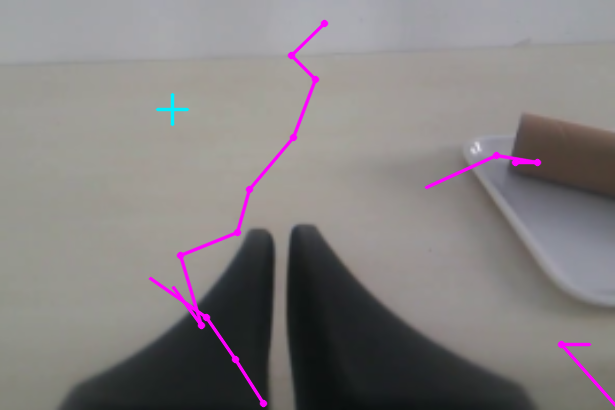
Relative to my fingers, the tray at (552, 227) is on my right.
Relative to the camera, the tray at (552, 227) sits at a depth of 387 millimeters.
